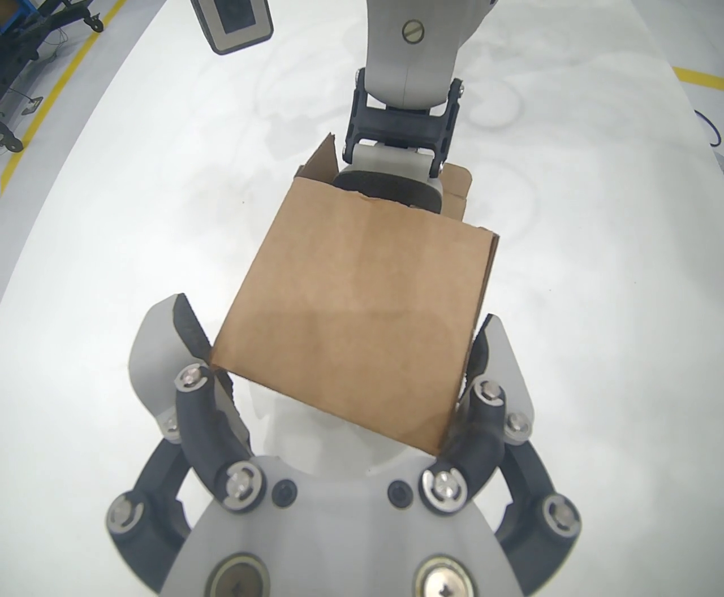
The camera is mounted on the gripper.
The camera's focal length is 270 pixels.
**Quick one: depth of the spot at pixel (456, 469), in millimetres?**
62 mm

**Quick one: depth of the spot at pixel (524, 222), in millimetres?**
185 mm

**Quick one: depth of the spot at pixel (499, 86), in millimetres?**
223 mm

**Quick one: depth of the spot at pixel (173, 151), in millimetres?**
221 mm

